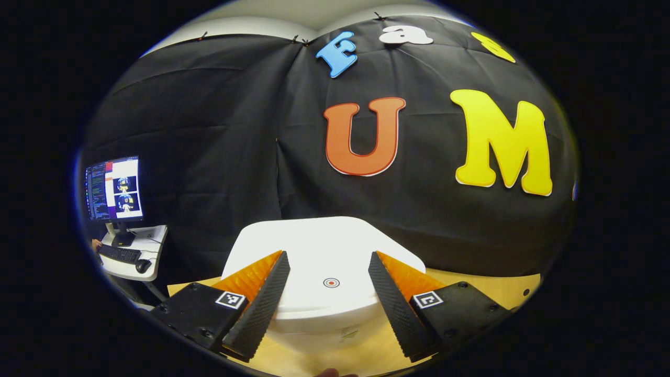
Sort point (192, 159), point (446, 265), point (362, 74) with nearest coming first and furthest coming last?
point (446, 265) < point (362, 74) < point (192, 159)

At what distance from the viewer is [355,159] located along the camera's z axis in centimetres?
54.5

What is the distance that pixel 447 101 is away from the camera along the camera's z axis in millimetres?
315

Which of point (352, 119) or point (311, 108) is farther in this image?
point (311, 108)

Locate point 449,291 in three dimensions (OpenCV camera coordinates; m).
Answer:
(0.066, 0.064, 0.063)

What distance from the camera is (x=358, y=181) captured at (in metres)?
0.552

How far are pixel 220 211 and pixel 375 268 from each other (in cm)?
78.8

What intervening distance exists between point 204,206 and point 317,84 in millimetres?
834

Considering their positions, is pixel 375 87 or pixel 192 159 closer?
pixel 375 87

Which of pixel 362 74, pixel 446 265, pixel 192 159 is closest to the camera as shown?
pixel 446 265

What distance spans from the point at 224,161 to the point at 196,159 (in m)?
0.155

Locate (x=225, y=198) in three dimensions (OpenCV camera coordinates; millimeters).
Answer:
(-507, 29, 664)

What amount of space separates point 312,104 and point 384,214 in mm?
584

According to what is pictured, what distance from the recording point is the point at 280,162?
0.742 metres

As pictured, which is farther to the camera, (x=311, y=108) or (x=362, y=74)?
(x=311, y=108)

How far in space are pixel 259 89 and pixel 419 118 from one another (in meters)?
0.720

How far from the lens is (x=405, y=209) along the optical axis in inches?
18.07

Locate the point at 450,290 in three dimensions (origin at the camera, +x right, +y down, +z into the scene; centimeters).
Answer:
(6.8, 6.4, 6.3)

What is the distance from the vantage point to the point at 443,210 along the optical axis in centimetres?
38.5

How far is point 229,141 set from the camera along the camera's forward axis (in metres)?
0.612

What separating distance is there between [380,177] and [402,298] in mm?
453

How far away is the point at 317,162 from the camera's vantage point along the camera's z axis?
0.644 meters

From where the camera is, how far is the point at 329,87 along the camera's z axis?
1.883 ft
